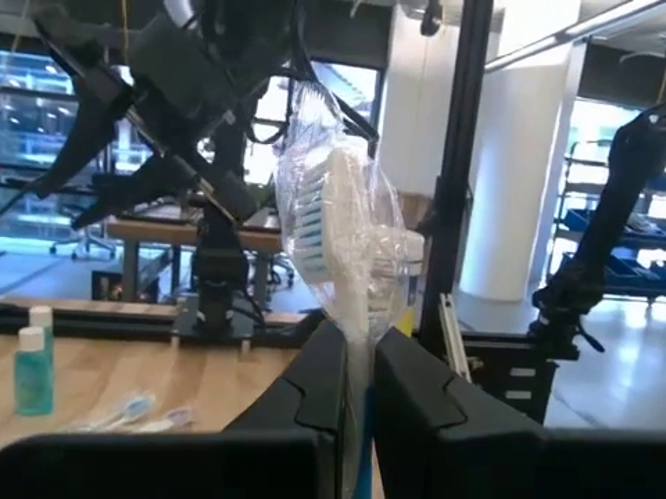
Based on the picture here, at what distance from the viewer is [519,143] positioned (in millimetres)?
4264

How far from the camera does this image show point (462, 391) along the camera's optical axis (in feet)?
0.229

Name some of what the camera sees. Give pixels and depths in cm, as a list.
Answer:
- plastic-wrapped toothbrush (333,228): 9.8 cm

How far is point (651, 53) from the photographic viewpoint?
4770 mm

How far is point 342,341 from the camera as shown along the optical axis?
3.56 inches

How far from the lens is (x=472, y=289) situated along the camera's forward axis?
14.920ft

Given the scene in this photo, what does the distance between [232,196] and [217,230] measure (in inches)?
14.21

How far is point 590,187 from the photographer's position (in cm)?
462.3

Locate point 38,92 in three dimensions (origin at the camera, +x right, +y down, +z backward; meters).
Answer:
(-2.854, -1.525, -4.208)

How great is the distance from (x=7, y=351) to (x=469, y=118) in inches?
29.15

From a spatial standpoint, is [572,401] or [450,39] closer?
[572,401]

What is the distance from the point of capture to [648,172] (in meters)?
0.645

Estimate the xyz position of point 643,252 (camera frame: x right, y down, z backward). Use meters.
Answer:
(3.240, 0.037, -4.791)

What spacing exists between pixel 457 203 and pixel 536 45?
3.815 m

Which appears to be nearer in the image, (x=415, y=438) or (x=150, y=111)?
(x=415, y=438)

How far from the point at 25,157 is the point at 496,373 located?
4925mm

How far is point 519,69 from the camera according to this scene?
417.0 cm
